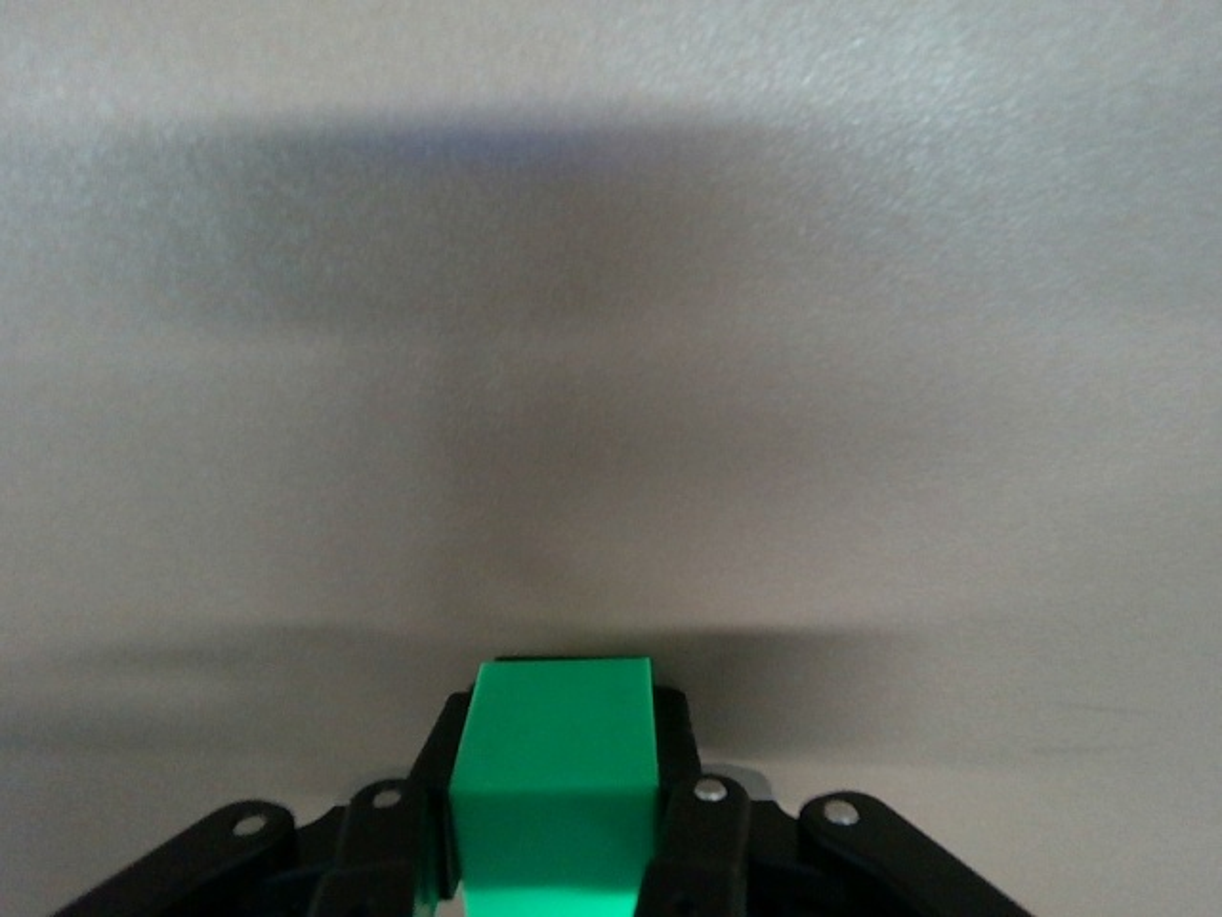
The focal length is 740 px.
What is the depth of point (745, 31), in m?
0.106
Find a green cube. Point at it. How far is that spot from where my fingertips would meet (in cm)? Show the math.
Where the fingertips would meet: pixel (567, 730), depth ~ 16.4 cm
Green cube: pixel (554, 788), depth ~ 11.7 cm
Forward = object depth - fingertip depth = 11.7 - 16.4 = -4.7 cm
Right of the fingertips ~ 0.1 cm
Down from the fingertips ~ -0.8 cm
Total distance = sqrt(forward**2 + right**2 + down**2) = sqrt((-4.7)**2 + 0.1**2 + (-0.8)**2) = 4.8 cm
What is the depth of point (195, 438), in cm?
13.5
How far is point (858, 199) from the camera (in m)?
0.113
